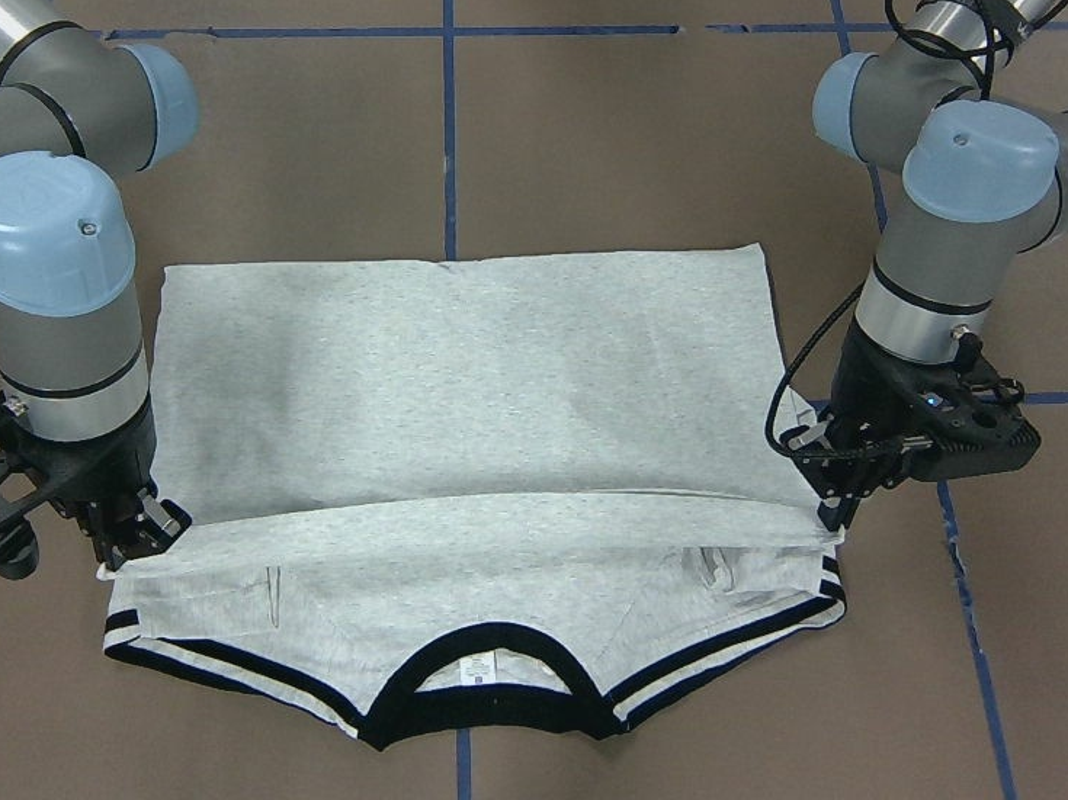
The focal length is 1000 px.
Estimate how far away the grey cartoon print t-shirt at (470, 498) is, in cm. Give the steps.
Endpoints: (460, 256), (480, 741)
Actual span ~ 38.6 cm
Span in the image = sqrt((480 - 460)**2 + (741 - 256)**2) = 485 px
Depth = focal length * actual span / span in the image = 1000 * 38.6 / 485 = 79.6 cm
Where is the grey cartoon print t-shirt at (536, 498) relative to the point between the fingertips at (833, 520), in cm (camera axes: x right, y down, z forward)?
-22.6, -1.7, -0.3
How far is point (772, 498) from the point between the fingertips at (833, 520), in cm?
4.7
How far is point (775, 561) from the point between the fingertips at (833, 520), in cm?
5.4
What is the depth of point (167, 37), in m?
0.98
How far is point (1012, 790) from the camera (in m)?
0.73
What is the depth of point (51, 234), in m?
0.46
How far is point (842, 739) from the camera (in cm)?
74.7
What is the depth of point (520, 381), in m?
0.84
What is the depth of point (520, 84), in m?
0.97
